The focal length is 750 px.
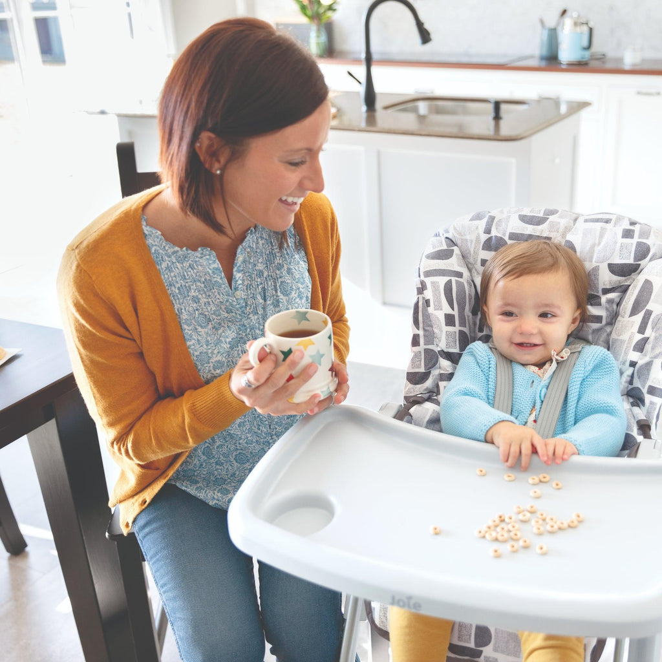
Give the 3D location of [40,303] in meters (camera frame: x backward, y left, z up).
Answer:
(-3.67, 1.43, 0.13)

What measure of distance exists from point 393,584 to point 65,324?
67cm

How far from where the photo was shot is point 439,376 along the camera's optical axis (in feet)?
4.67

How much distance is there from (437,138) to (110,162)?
307 centimetres

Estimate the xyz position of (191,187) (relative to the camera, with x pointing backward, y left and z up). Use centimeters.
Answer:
(-116, 22, 22)

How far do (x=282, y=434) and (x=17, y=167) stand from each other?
13.7ft

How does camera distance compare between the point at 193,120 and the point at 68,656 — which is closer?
the point at 193,120

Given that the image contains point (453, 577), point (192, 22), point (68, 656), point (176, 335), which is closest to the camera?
point (453, 577)

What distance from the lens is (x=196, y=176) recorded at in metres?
1.16

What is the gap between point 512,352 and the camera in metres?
1.36

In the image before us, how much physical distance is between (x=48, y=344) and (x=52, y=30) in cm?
410

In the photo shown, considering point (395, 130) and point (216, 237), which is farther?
point (395, 130)

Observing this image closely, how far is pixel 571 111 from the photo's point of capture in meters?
2.93

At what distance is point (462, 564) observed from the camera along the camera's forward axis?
36.4 inches

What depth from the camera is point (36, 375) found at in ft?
4.25

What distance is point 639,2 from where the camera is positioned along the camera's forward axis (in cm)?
420

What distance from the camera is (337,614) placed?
4.17 ft

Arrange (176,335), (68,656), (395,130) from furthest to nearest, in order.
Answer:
(395,130) > (68,656) > (176,335)

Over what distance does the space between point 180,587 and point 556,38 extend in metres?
4.06

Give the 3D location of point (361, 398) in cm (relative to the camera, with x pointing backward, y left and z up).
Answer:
(-266, -11, -24)

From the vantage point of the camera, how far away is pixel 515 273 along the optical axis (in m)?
1.32

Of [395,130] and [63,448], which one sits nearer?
[63,448]

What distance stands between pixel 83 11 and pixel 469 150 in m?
3.30
